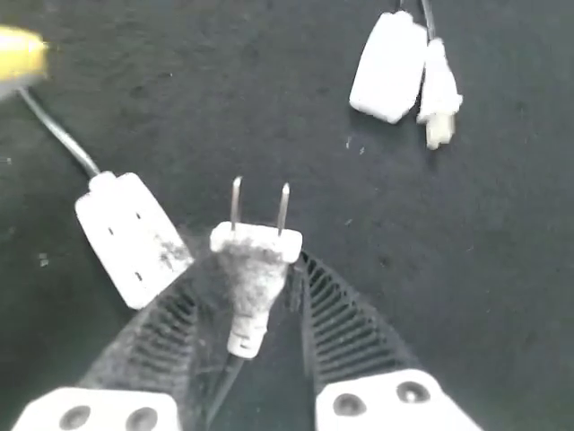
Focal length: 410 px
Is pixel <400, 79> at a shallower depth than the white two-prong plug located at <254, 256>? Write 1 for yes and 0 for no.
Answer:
0
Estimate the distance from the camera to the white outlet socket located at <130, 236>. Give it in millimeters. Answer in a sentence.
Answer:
The distance from the camera to the white outlet socket located at <130, 236> comes out to 163 mm.
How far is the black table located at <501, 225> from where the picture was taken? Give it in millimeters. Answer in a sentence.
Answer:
The black table located at <501, 225> is at a depth of 220 mm.
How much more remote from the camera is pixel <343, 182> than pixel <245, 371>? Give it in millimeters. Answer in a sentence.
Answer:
The range offset of pixel <343, 182> beyond pixel <245, 371> is 29 mm.
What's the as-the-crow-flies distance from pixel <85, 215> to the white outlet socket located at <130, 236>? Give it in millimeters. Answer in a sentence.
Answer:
distance from pixel <85, 215> to the white outlet socket located at <130, 236> is roughly 20 mm
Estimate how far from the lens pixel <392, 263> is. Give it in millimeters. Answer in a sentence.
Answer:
Pixel <392, 263> sits 203 mm from the camera.
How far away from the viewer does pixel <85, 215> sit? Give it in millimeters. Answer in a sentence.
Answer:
Judging by eye, pixel <85, 215> is 164 mm from the camera.
